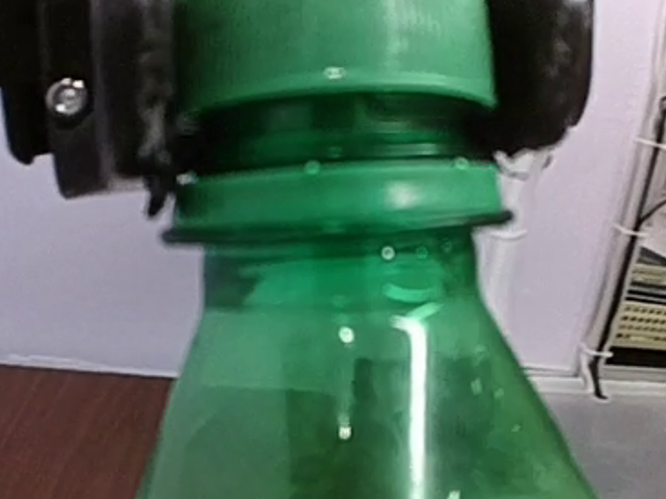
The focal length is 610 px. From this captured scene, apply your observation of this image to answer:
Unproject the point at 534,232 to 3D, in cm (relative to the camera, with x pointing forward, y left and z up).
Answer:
(71.4, -24.2, 2.4)

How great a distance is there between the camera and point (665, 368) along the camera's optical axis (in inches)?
32.56

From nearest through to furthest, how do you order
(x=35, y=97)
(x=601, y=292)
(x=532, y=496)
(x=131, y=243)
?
(x=532, y=496), (x=35, y=97), (x=131, y=243), (x=601, y=292)

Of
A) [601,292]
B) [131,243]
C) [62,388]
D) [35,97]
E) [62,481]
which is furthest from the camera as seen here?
[601,292]

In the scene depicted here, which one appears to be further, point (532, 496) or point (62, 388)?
point (62, 388)

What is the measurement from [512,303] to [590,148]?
218 mm

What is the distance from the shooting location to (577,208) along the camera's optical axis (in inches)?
27.75

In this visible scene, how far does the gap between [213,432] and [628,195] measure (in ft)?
2.42

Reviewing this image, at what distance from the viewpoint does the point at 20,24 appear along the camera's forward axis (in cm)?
10.4

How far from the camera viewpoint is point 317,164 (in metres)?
0.06

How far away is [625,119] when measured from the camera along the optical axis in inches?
26.33

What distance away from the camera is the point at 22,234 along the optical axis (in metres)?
0.68

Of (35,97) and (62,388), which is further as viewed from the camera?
(62,388)

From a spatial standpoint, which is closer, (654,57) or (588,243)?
(654,57)

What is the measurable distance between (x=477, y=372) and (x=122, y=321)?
71.0cm

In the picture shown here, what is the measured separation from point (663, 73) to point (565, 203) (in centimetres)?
20.3

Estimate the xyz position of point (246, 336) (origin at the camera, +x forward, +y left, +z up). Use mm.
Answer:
(63, 9, -9)

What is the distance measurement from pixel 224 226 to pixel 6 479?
21.73 inches

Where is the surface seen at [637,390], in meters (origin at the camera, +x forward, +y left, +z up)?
(0.748, -0.417, -0.185)

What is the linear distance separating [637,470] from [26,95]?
66.3 cm

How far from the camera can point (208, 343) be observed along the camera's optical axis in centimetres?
6.6

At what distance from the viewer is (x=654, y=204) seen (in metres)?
0.69

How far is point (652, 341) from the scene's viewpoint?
885mm
